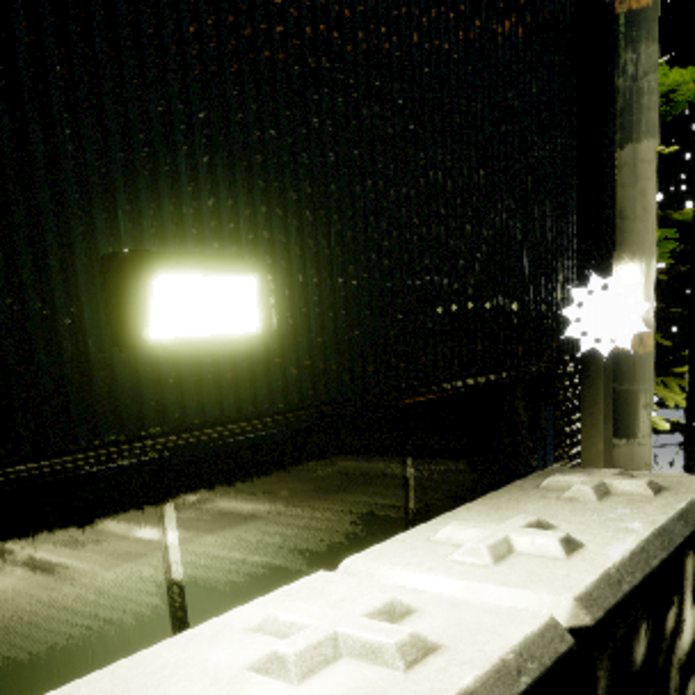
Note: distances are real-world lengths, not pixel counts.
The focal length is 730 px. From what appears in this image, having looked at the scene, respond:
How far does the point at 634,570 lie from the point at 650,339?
362 centimetres

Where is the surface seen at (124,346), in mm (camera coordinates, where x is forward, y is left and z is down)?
(2195, 661, 7)

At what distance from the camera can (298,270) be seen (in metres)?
2.91

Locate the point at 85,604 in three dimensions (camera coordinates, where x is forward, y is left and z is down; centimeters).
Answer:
(221, 84, 82)

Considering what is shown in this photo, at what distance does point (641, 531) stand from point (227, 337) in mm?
1690

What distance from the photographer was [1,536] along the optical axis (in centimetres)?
203

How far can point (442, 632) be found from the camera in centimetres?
189

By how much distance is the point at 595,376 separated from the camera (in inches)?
200

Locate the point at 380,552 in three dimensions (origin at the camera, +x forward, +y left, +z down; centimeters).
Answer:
(267, -12, 77)

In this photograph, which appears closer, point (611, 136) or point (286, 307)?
point (286, 307)

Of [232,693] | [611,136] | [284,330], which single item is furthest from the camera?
[611,136]

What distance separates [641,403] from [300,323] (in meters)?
3.59

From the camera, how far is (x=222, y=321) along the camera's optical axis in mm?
2335

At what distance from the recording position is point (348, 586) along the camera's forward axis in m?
2.31

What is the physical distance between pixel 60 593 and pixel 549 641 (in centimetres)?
146

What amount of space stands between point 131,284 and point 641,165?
4.35 metres

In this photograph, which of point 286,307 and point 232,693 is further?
point 286,307

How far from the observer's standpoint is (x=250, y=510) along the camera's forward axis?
2801mm

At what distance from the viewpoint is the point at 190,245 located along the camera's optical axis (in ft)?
8.21

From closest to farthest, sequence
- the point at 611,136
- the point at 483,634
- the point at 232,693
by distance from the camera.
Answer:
the point at 232,693 → the point at 483,634 → the point at 611,136

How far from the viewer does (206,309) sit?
229cm

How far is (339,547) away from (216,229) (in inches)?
58.6

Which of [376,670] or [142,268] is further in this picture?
[142,268]
